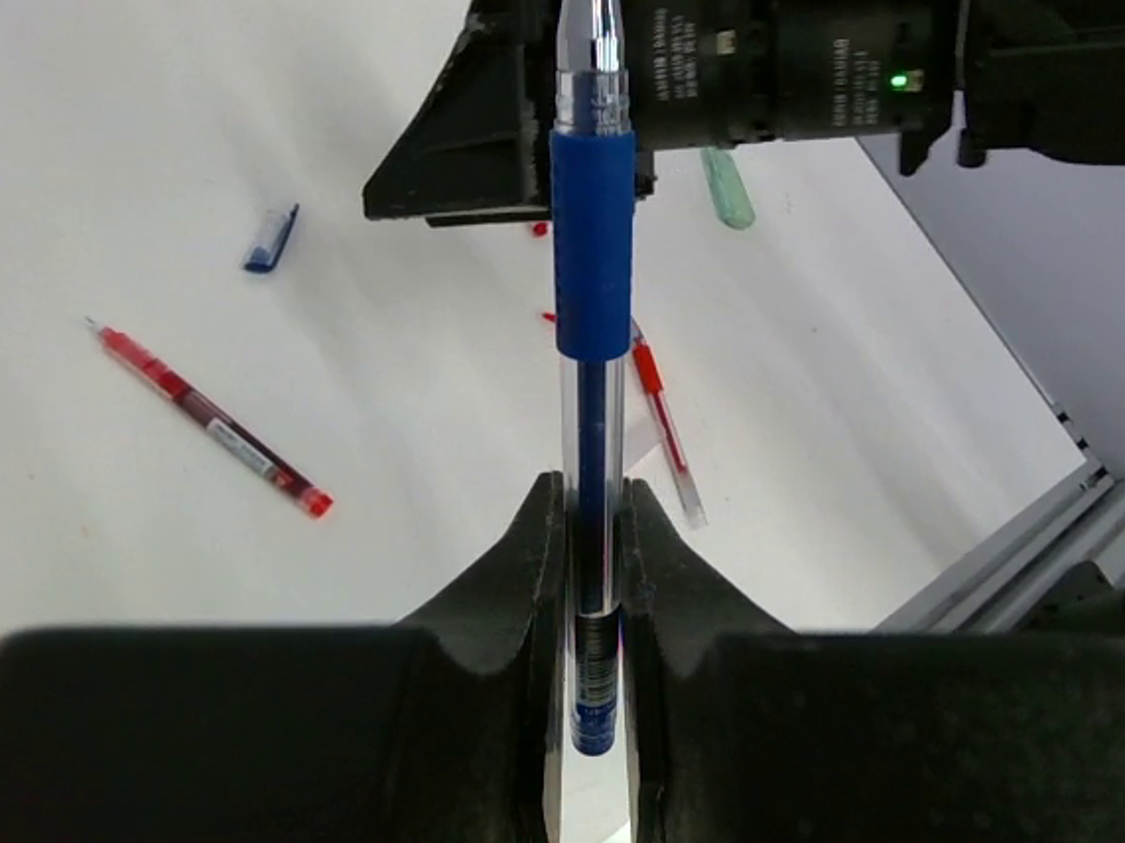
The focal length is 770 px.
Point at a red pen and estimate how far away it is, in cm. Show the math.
Location: (221, 428)
Opposite edges: (87, 319), (325, 511)
Size in pixels = √((325 − 87)² + (511 − 319)²) = 306 px
True size ≈ 12.5 cm
Depth = focal length × true size / size in pixels = 770 × 12.5 / 306 = 31.5 cm
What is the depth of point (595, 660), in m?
0.128
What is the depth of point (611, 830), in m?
0.313
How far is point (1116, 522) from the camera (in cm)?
63.5
